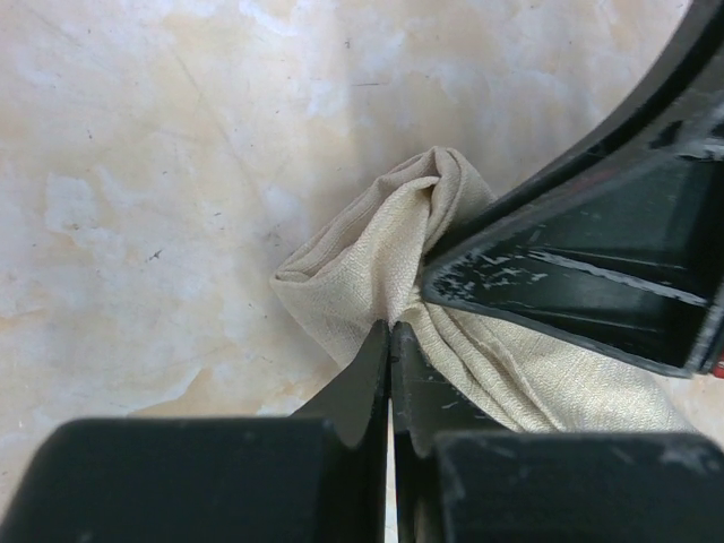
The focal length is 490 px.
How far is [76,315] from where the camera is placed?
0.508 ft

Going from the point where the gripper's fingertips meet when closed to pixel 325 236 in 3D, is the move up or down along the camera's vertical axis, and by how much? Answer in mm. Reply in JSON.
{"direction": "up", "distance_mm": 31}

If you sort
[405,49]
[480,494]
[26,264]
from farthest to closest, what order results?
[405,49] > [26,264] > [480,494]

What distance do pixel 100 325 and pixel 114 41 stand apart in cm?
8.9

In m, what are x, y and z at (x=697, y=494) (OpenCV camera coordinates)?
(0.021, 0.014, 0.029)

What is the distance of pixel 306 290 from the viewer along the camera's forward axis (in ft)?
0.517

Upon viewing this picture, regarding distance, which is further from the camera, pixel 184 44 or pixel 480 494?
pixel 184 44

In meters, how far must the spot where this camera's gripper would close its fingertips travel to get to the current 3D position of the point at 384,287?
0.015

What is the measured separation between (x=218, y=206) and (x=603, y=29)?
0.195 m

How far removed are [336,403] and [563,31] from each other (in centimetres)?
20.8

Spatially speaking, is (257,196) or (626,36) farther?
(626,36)

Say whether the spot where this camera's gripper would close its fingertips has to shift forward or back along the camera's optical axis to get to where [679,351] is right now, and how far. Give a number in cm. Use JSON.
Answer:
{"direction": "back", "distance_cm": 2.1}

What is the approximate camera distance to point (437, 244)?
0.529 ft

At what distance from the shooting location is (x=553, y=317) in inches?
5.64

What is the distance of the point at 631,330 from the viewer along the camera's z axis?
0.137m

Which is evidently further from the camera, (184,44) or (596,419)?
(596,419)

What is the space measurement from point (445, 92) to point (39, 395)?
17.6 cm

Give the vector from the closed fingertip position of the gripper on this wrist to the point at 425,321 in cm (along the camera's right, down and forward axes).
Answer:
(1.2, -0.2, 1.5)

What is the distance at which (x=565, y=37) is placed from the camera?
215 millimetres

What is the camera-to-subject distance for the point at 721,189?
0.374ft

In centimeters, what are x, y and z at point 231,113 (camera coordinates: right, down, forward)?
(-4.4, -5.4, 16.8)

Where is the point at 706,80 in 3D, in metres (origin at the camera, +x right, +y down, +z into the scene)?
(0.080, -0.044, 0.107)

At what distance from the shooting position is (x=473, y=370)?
17.8cm

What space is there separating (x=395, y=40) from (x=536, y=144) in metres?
0.076

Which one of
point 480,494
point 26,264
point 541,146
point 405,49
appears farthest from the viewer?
point 541,146

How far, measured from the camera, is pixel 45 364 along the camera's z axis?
152 mm
